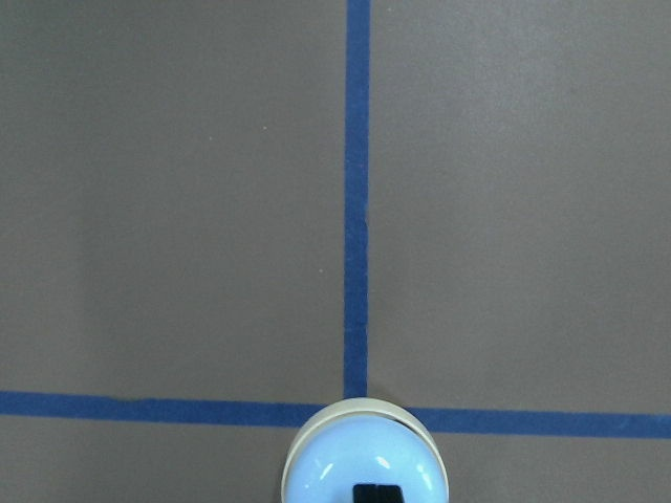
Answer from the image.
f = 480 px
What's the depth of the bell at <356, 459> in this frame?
17.0 centimeters
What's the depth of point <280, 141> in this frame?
20.5 centimeters
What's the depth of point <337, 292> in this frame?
20.2 centimeters
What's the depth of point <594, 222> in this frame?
20.0 centimeters
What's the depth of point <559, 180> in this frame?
20.1 centimeters
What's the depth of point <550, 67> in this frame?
20.2 centimeters
